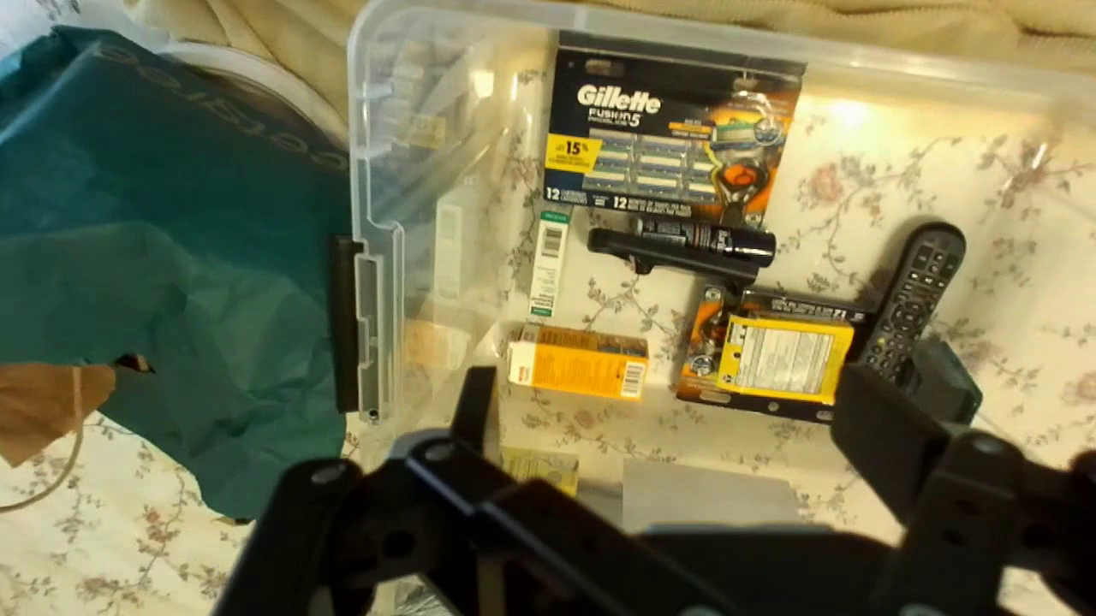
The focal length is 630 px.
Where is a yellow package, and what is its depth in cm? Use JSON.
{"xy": [782, 362], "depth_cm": 60.6}
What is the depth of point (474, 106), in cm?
49.1
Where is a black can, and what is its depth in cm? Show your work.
Position in the image: (747, 245)
Opposite edges: (640, 218), (774, 252)
Size in the image = sqrt((774 - 640)^2 + (252 - 218)^2) = 138 px
Real size ≈ 12.5 cm
Distance = focal length * real size / size in the image = 630 * 12.5 / 138 = 57.1 cm
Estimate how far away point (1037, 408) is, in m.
0.63
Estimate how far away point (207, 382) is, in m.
0.41
